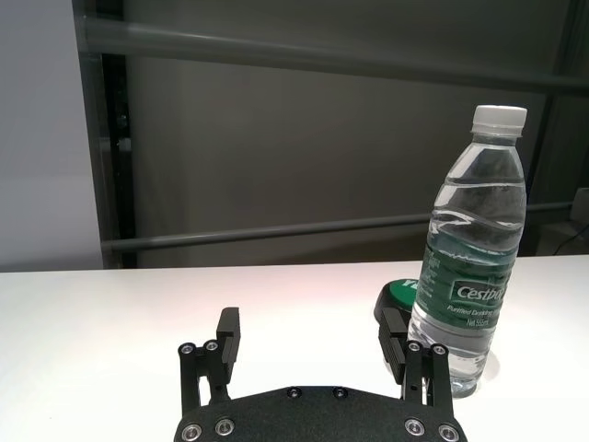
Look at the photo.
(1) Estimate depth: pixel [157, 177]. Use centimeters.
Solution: About 85.4 cm.
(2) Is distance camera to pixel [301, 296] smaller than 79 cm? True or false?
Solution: True.
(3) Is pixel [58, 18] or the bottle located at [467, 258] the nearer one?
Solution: The bottle located at [467, 258].
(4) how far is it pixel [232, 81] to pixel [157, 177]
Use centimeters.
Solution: About 28.5 cm.
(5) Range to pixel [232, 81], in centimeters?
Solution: About 83.4 cm.
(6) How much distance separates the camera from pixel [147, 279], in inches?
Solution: About 18.0 in.
